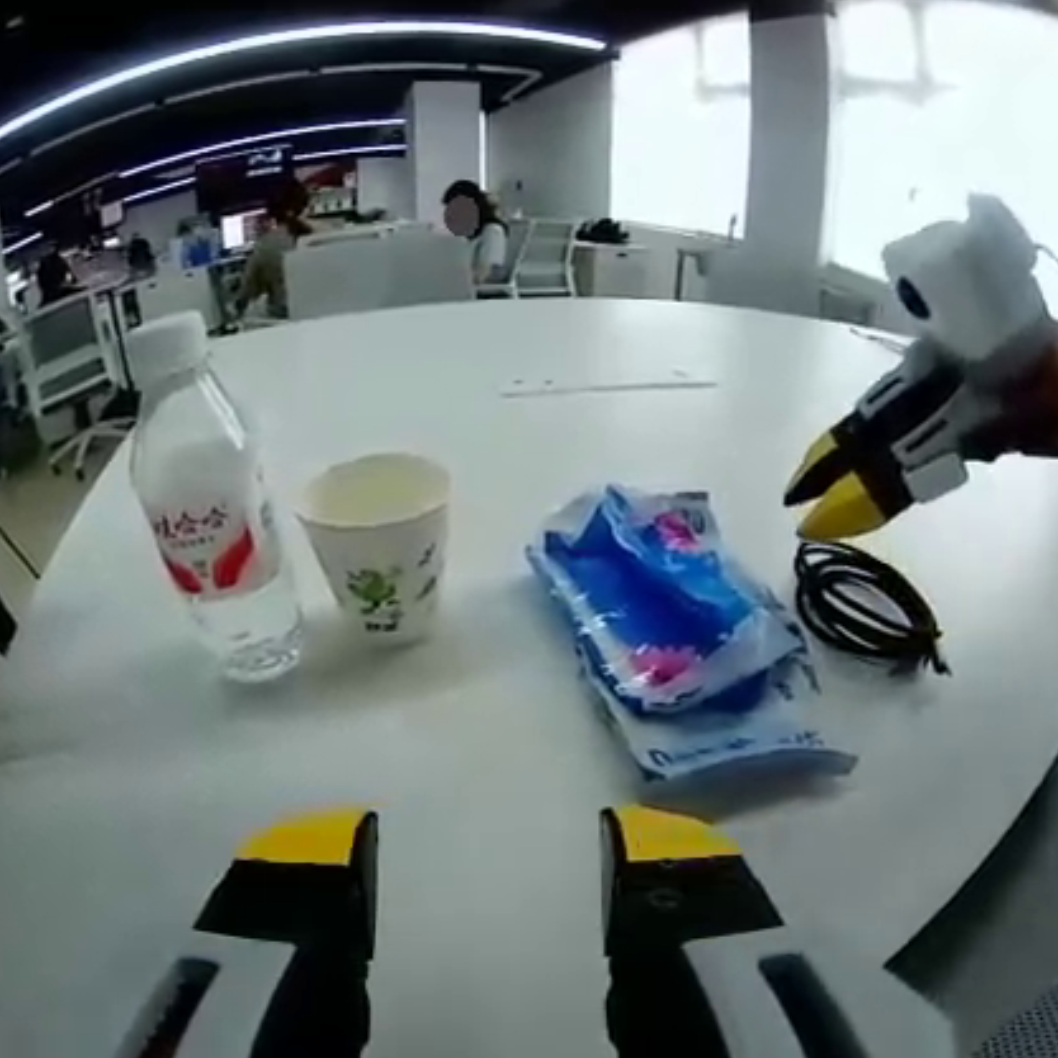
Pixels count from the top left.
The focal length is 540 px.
Q1. Which way, left or right in the camera view, would the blue wipes packet near x=673, y=620 need to slide to close the horizontal gap with the paper cup?
A1. left

Q2. For a person standing opposite the camera and facing it, which side of the blue wipes packet near x=673, y=620 is the paper cup on from their point of view, left or right?
A2. right

